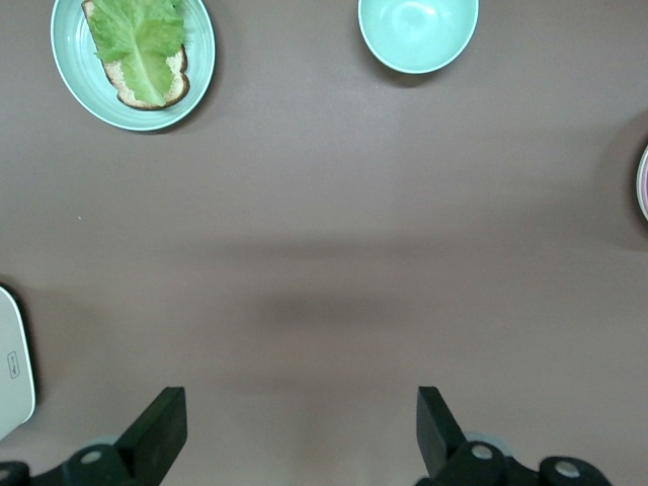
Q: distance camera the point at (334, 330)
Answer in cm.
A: 57.2 centimetres.
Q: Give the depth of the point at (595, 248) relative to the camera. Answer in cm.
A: 54.3 centimetres.
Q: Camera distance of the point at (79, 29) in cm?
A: 48.4 centimetres.
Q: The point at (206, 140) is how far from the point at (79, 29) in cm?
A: 19.9 centimetres.
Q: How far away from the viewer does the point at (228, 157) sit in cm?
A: 52.3 centimetres.
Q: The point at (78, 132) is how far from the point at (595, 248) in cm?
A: 72.4 centimetres.
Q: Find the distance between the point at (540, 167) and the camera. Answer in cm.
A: 52.0 centimetres.
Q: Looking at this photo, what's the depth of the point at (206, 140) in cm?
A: 51.9 centimetres.
